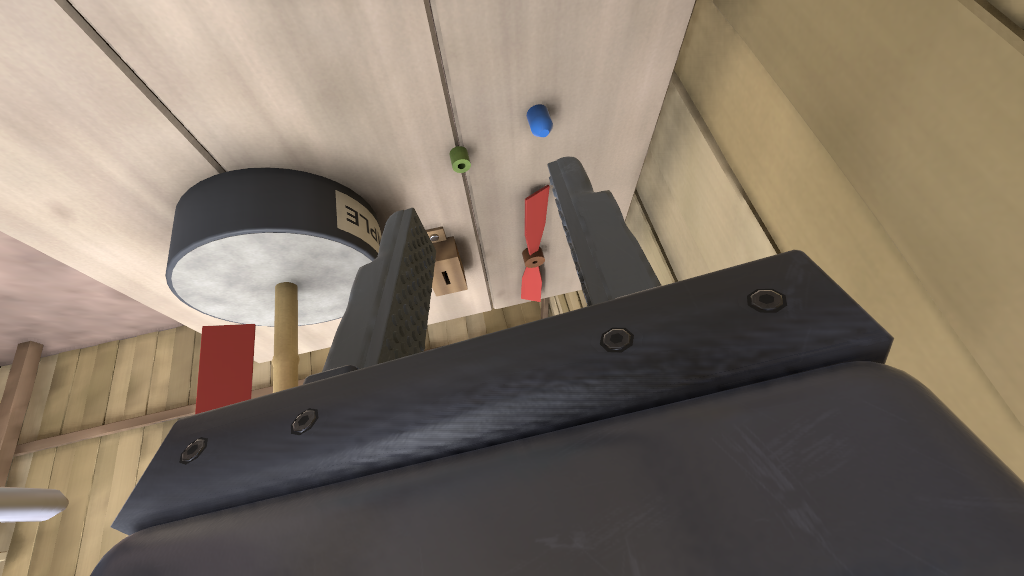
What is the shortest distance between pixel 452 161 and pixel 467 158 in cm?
1.3

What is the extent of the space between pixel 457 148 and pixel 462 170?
0.060ft

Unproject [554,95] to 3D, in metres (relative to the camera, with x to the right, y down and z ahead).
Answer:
(0.034, -0.153, 0.344)

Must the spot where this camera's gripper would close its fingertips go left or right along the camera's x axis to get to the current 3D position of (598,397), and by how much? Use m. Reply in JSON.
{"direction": "right", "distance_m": 0.019}

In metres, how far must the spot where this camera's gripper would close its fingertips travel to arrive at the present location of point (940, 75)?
0.209

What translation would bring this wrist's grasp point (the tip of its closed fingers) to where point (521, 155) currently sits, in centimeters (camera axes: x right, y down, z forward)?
(1.7, -9.3, 24.1)

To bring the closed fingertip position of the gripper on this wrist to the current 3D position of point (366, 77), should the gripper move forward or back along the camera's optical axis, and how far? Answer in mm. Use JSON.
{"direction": "forward", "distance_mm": 142}

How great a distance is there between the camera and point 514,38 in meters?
0.295

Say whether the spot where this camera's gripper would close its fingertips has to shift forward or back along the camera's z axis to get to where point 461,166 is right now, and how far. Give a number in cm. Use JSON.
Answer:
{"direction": "forward", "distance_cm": 21.9}

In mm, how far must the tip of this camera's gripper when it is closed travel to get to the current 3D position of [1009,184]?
209

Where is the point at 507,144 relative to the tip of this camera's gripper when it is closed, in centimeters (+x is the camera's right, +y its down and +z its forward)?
(0.4, -9.7, 22.6)

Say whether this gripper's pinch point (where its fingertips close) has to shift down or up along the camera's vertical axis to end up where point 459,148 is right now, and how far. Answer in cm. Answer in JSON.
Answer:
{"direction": "up", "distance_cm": 9.0}

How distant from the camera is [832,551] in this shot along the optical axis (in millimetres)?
37

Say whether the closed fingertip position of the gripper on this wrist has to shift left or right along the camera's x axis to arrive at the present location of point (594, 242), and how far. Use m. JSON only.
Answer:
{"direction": "right", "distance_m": 0.028}

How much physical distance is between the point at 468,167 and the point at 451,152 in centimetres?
1.9

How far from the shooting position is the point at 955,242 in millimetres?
198

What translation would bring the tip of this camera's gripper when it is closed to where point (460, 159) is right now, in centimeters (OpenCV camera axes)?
(-3.4, -7.9, 20.7)

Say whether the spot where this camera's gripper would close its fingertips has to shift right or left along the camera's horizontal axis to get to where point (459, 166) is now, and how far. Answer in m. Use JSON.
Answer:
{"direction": "left", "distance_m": 0.037}

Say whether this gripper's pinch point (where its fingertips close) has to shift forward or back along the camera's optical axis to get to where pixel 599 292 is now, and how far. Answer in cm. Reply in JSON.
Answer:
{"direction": "back", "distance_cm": 6.3}

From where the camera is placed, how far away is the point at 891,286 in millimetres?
241
